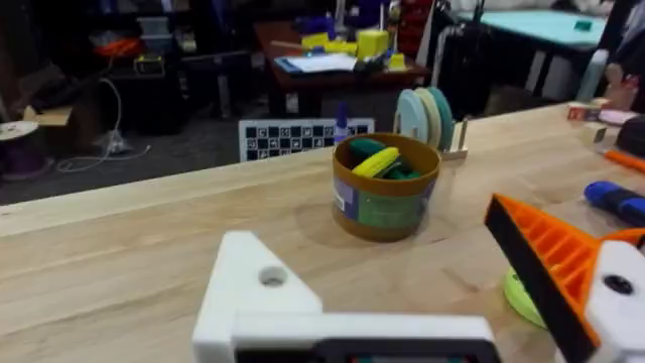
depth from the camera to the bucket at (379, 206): 17.5 inches.
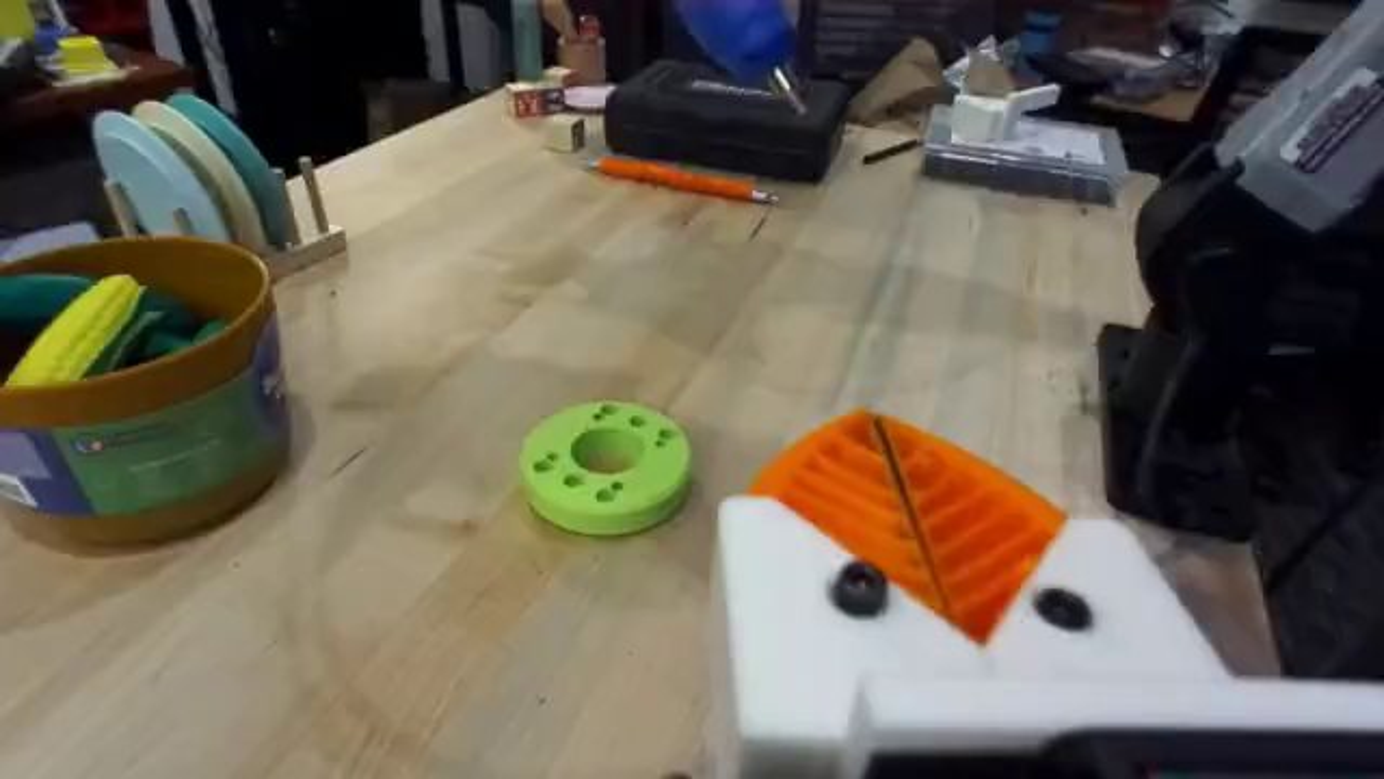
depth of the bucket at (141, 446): 12.9 inches.
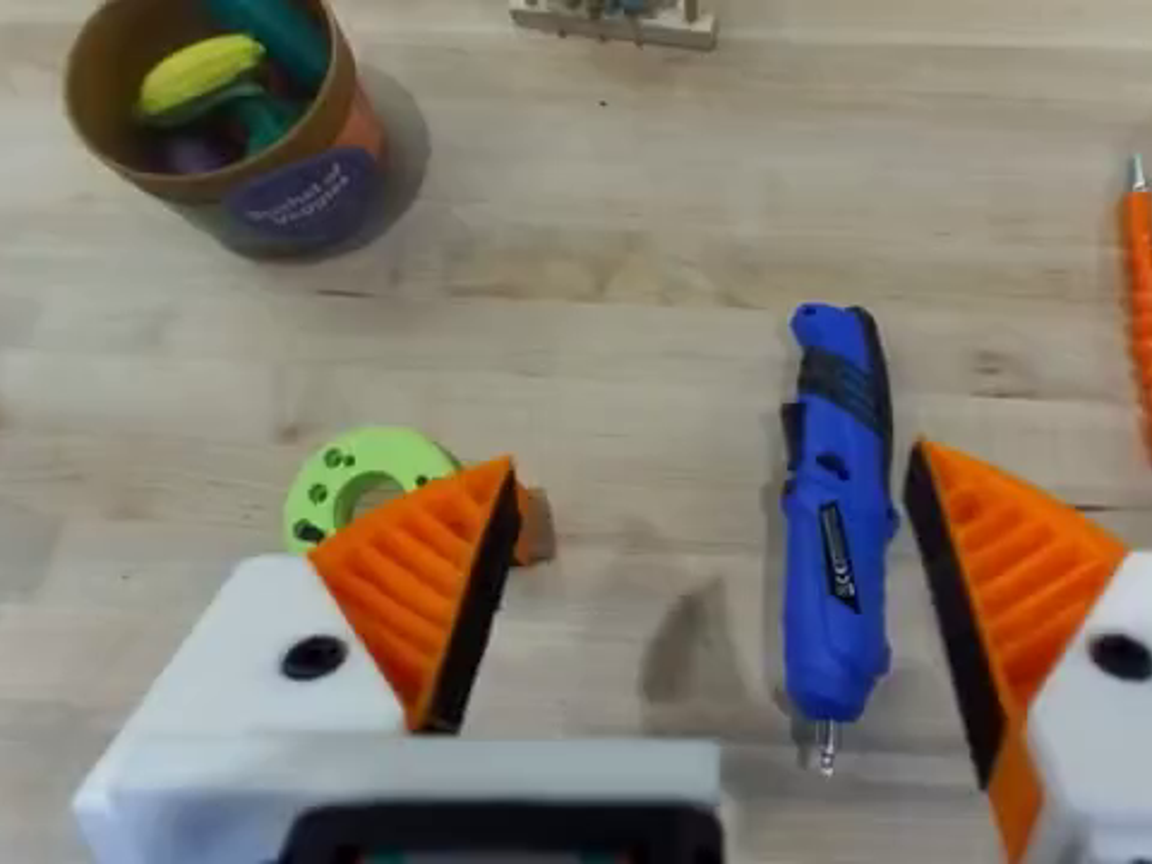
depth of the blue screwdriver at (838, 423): 16.8 inches.
